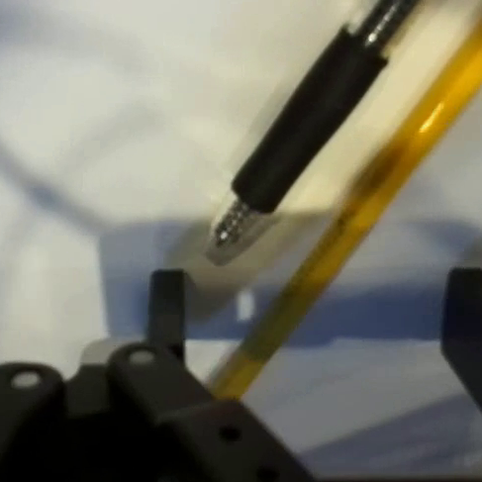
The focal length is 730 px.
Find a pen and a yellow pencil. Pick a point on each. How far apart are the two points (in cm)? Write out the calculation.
Pen: pixel (339, 77), depth ≈ 13.8 cm
Yellow pencil: pixel (392, 169), depth ≈ 15.3 cm
Difference in the image plane ≈ 2.2 cm
Depth difference = 15.3 − 13.8 = 1.5 cm
Distance = √(difference in the image plane² + depth difference²) = √(2.2² + 1.5²) = 2.7 cm
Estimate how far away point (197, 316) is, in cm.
17.3
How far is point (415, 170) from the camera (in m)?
0.156
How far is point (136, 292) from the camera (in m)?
0.170
